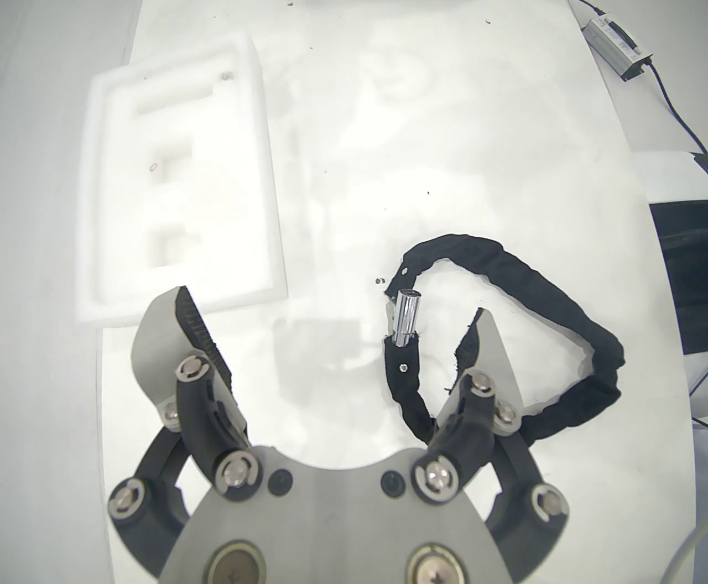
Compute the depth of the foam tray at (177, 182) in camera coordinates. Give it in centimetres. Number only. 26
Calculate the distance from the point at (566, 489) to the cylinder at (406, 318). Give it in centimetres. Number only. 22
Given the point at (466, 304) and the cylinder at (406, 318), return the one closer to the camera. cylinder at (406, 318)
